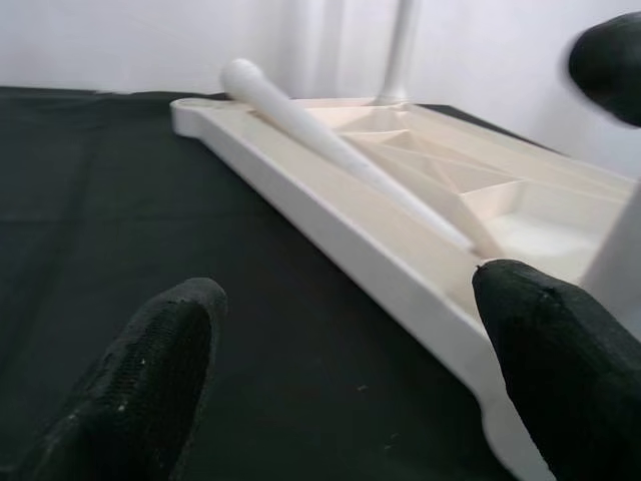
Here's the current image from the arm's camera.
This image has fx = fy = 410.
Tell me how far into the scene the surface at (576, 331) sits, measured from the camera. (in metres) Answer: 0.066 metres
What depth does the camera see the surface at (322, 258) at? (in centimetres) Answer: 29.2 centimetres
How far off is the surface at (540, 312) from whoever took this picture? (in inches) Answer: 2.9 inches
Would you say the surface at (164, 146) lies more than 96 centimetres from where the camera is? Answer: no
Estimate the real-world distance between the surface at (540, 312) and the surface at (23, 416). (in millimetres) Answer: 202 millimetres
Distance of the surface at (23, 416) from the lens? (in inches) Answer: 6.7 inches
